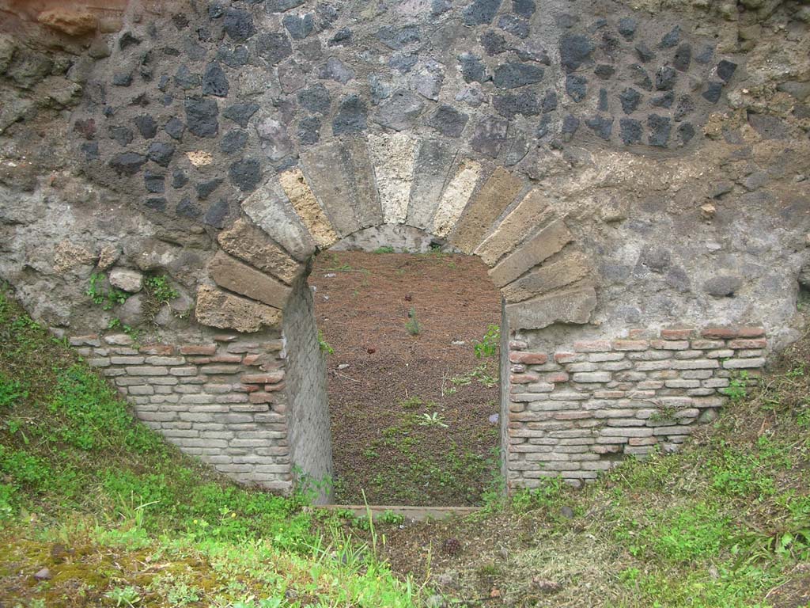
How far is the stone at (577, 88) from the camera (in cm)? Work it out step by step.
Endpoints: (576, 74), (576, 101)
True span ≈ 15.7 cm
Span in pixels = 101 - 74 = 27 px
Focal length ≈ 820 px
Distance from the camera = focal length × true span / span in pixels = 820 × 15.7 / 27 = 476.8 cm
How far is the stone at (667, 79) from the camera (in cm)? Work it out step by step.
Endpoints: (665, 65), (665, 91)
True span ≈ 14.2 cm
Span in pixels = 91 - 65 = 26 px
Distance from the camera = focal length × true span / span in pixels = 820 × 14.2 / 26 = 447.8 cm
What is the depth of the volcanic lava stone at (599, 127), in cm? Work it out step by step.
Endpoints: (585, 122), (613, 122)
True span ≈ 15.8 cm
Span in pixels = 613 - 585 = 28 px
Distance from the camera = focal length × true span / span in pixels = 820 × 15.8 / 28 = 462.7 cm
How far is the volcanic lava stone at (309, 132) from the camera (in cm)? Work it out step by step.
Endpoints: (309, 116), (309, 144)
True span ≈ 15.8 cm
Span in pixels = 144 - 116 = 28 px
Distance from the camera = focal length × true span / span in pixels = 820 × 15.8 / 28 = 462.7 cm
